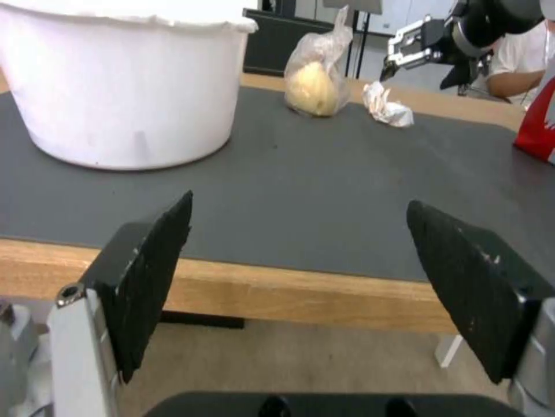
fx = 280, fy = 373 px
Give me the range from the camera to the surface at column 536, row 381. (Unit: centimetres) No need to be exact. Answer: Its depth is about 8 centimetres.
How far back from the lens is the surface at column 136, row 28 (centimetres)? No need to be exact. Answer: Approximately 19 centimetres.
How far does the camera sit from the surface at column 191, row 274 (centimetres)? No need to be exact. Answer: The surface at column 191, row 274 sits about 16 centimetres away.
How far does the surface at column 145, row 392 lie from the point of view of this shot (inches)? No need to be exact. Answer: The camera is 37 inches from the surface at column 145, row 392.
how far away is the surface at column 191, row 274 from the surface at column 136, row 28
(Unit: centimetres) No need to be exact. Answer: My estimate is 13 centimetres.
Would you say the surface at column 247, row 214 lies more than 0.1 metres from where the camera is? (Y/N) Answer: Y
